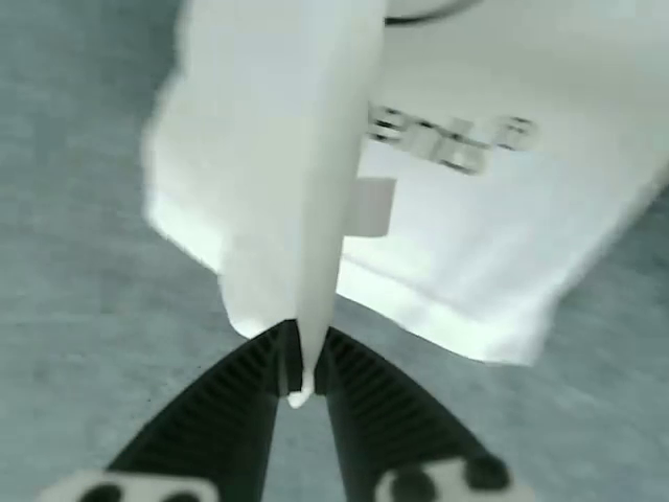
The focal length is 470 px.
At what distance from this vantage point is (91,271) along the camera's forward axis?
22.4 cm

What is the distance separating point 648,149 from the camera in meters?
0.169

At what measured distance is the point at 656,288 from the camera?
0.185 metres

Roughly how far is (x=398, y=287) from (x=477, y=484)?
0.132 m

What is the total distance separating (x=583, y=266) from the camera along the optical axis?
187 mm

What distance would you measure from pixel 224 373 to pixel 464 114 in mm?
127

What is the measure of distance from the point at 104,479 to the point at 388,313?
147 mm

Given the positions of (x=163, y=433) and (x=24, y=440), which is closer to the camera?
(x=163, y=433)

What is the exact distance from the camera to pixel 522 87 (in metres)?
0.168

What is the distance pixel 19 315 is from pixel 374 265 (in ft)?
0.601

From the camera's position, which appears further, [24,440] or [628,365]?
[24,440]

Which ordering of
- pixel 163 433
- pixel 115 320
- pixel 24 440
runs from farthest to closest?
pixel 24 440
pixel 115 320
pixel 163 433

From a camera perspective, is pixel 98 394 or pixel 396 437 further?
pixel 98 394

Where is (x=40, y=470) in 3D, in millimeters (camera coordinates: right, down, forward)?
(-170, 127, 274)

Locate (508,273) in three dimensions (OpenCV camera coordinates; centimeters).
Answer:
(7.2, 0.9, 19.3)

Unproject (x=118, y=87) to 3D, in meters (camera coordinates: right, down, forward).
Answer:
(-0.087, -0.067, 0.193)

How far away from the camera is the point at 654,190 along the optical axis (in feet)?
0.570

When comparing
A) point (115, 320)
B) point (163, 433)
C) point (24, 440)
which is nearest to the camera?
point (163, 433)

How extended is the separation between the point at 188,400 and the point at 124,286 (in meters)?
0.145

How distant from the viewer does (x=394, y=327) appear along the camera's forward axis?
20.9 cm

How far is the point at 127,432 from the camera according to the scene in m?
0.253

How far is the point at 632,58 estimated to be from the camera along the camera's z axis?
16.0cm

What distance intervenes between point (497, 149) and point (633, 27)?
0.187 feet
